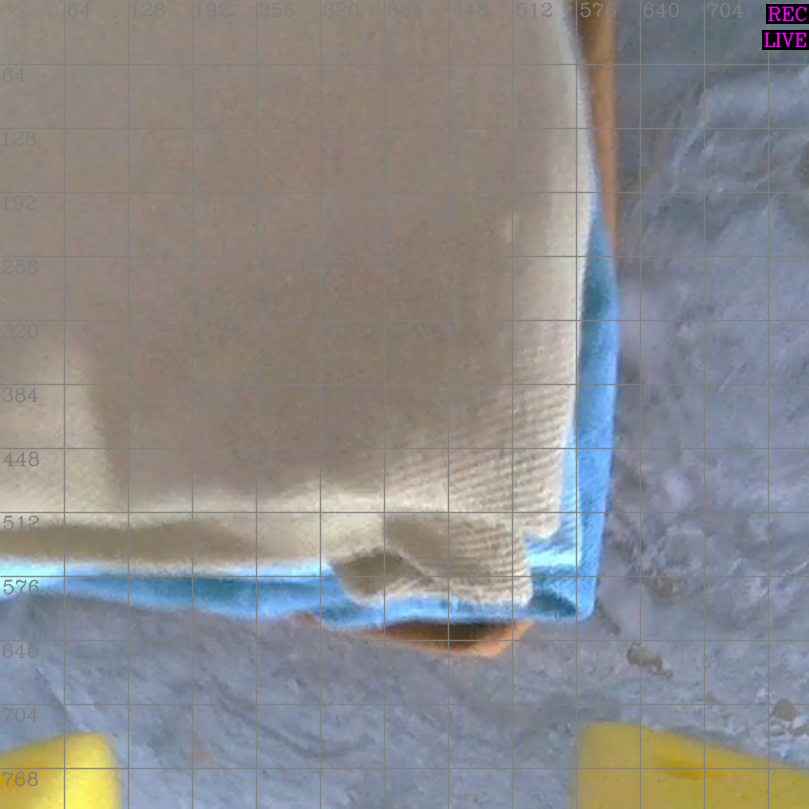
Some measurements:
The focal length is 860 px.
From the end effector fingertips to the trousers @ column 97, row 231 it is 104 millimeters.
